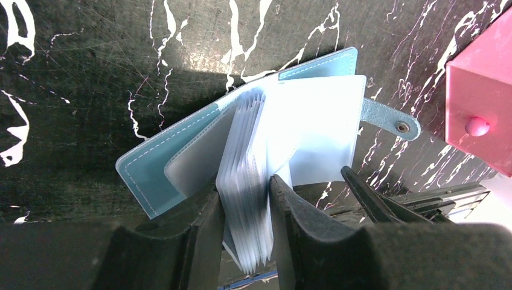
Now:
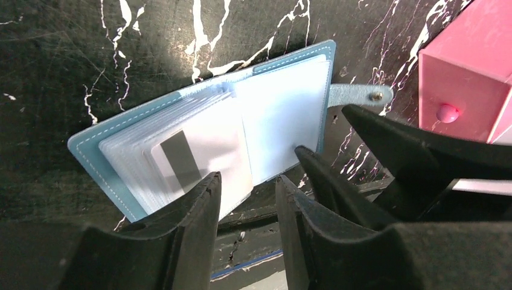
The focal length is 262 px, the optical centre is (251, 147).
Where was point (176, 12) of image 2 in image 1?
[216, 24]
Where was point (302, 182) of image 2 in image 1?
[325, 192]
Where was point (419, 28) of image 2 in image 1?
[447, 40]
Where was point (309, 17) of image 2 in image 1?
[338, 29]
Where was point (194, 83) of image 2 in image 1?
[228, 91]
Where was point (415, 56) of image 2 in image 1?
[442, 68]
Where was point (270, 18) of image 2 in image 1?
[301, 30]
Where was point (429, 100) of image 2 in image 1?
[457, 113]
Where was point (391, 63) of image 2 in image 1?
[418, 75]
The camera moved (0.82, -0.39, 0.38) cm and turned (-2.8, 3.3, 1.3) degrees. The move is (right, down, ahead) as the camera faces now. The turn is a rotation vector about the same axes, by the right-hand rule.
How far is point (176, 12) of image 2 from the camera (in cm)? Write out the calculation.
Match in image 1: (216, 24)
Lens distortion: small
Corrected for the turn = (216, 24) rotated by (2.8, -3.3, -1.3) degrees = (196, 8)
Disparity in x = 196 − 176 = 20 px
Pixels from centre = 196 − 251 = -55 px
Depth = (focal length × move right − pixels from centre × move ahead) ÷ disparity = (262 × 0.82 − (-55) × 0.38) ÷ 20 = (214.84 − (-20.9)) ÷ 20 = 235.74 ÷ 20 = 11.8 cm
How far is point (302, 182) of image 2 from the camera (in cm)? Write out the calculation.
Match in image 1: (325, 192)
Lens distortion: small
Corrected for the turn = (325, 192) rotated by (2.8, -3.3, -1.3) degrees = (309, 177)
Disparity in x = 309 − 302 = 7 px, too small to triangulate
Depth by eye ≈ 27.0 cm
